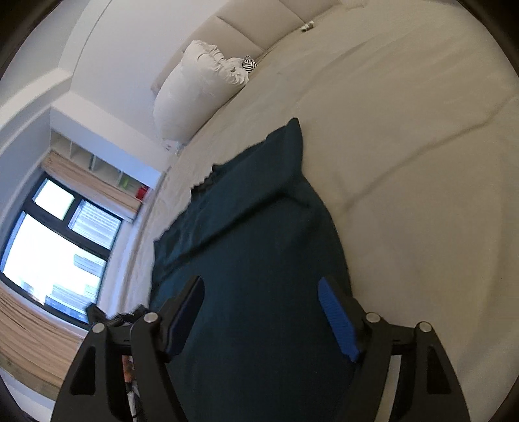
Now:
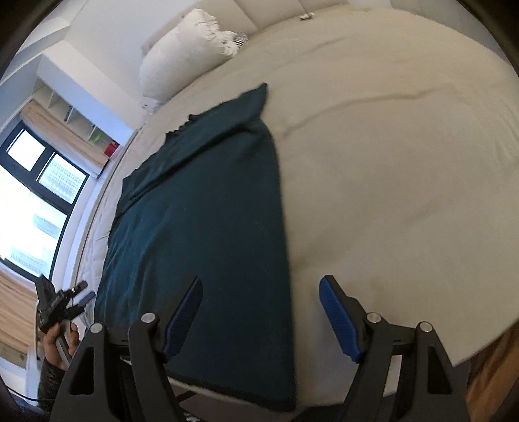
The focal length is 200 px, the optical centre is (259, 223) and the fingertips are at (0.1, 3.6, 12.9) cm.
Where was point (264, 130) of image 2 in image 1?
[315, 199]
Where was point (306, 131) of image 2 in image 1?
[376, 203]
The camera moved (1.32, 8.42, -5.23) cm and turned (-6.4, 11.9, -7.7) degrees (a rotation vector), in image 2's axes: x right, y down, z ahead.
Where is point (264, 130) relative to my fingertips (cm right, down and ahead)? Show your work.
Same point in image 1: (315, 199)
Lens distortion: too large to triangulate
Estimated depth: about 24.2 cm
Right of the camera: about 0.7 cm
Down from the camera: about -12.3 cm
Offset = (right, down, depth) - fingertips = (0.7, -12.3, 24.2) - (0.1, 3.6, 12.9) = (0.6, -15.9, 11.3) cm
Is that point where the fingertips would close? no
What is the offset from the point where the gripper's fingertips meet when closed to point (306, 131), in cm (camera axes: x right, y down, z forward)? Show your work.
Same point in image 1: (376, 203)
Lens distortion: too large to triangulate
Estimated depth: about 21.6 cm
Right of the camera: about 5.6 cm
Down from the camera: about -11.0 cm
Offset = (right, down, depth) - fingertips = (5.6, -11.0, 21.6) - (0.1, 3.6, 12.9) = (5.5, -14.6, 8.7) cm
Is that point where the fingertips would close? no
